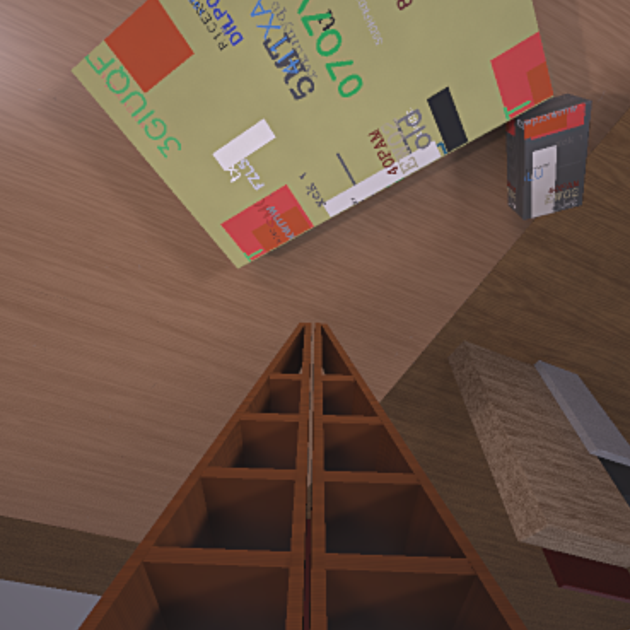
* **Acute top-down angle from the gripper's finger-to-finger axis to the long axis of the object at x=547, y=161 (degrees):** 72°
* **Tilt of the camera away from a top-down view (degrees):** 39°
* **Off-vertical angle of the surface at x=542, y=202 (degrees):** 90°
